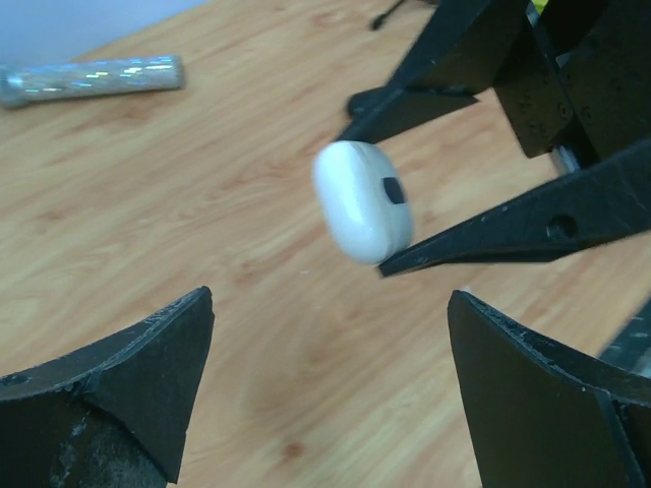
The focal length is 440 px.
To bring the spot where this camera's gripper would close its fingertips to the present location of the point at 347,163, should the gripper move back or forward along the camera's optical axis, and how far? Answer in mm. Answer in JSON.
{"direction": "forward", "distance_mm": 26}

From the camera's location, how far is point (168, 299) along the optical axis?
420 millimetres

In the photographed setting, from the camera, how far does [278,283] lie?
0.428m

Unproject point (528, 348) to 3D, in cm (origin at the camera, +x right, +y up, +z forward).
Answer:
(4.4, -2.3, 9.3)

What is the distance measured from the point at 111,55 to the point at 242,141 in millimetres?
255

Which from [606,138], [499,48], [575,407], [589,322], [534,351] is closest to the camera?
[575,407]

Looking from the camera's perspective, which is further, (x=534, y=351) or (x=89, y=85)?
(x=89, y=85)

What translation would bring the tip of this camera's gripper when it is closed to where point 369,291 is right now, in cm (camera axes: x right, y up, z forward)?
(4.1, -2.7, 27.3)

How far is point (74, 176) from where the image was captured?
498mm

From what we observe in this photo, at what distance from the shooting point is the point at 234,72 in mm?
590

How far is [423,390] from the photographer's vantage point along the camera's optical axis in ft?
1.224

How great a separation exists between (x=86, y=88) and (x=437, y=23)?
526mm

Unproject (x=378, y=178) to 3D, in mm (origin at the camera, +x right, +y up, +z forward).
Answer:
(22, 27, 180)

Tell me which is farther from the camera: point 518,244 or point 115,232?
point 115,232

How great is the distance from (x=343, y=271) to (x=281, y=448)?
16.9 cm

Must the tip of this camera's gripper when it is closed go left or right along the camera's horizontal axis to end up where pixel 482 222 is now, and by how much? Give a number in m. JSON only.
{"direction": "right", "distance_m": 0.053}

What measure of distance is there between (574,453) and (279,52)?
0.629 metres

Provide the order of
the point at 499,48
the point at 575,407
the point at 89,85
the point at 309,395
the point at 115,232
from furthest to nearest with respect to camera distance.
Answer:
the point at 89,85 → the point at 115,232 → the point at 309,395 → the point at 499,48 → the point at 575,407

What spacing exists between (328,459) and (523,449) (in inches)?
11.40

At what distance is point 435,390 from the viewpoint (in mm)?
373

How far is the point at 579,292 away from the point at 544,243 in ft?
1.103

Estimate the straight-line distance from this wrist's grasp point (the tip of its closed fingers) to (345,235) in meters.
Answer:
0.034

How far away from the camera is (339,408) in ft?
1.202

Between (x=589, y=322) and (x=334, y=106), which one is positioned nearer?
(x=589, y=322)

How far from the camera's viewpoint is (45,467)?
63 mm

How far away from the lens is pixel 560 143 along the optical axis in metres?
0.177

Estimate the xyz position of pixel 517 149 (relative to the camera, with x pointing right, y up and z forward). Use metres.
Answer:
(0.228, 0.112, 0.517)
